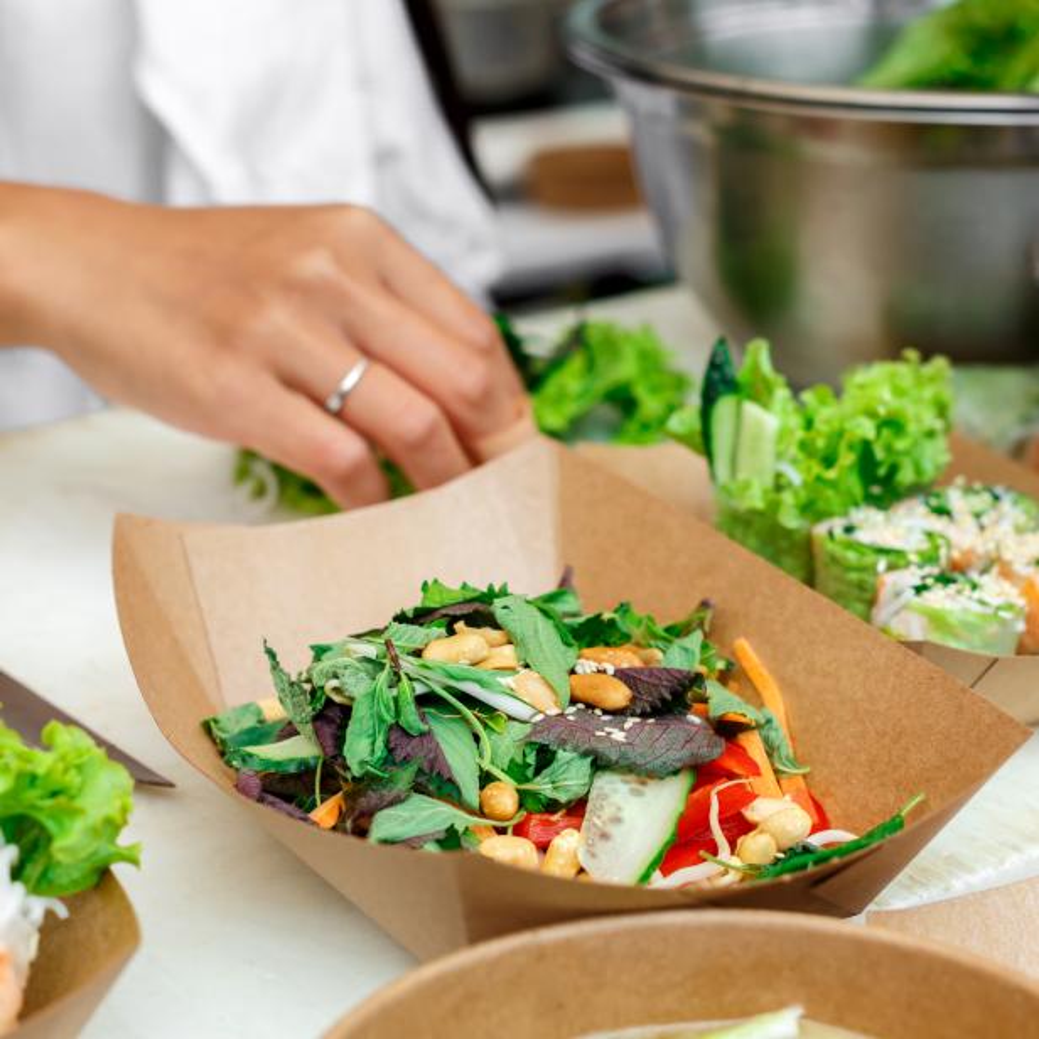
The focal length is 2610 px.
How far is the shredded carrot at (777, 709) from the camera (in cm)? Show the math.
Opposite edges: (744, 639), (804, 810)
True size ≈ 4.8 cm
Apparent size = sqrt((804 - 744)^2 + (810 - 639)^2) = 181 px
Distance = focal length * true size / apparent size = 2610 * 4.8 / 181 = 69.2 cm
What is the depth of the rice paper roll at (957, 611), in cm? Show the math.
Opposite edges: (876, 595), (1025, 620)
True size ≈ 4.0 cm
Apparent size = sqrt((1025 - 876)^2 + (620 - 595)^2) = 151 px
Distance = focal length * true size / apparent size = 2610 * 4.0 / 151 = 69.1 cm
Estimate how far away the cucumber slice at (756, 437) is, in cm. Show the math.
Opposite edges: (760, 406), (753, 483)
True size ≈ 2.3 cm
Apparent size = sqrt((760 - 753)^2 + (483 - 406)^2) = 77 px
Distance = focal length * true size / apparent size = 2610 * 2.3 / 77 = 78.0 cm
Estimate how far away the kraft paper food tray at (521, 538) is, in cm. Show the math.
Opposite edges: (159, 733), (934, 664)
True size ≈ 21.0 cm
Apparent size = sqrt((934 - 159)^2 + (733 - 664)^2) = 778 px
Distance = focal length * true size / apparent size = 2610 * 21.0 / 778 = 70.4 cm
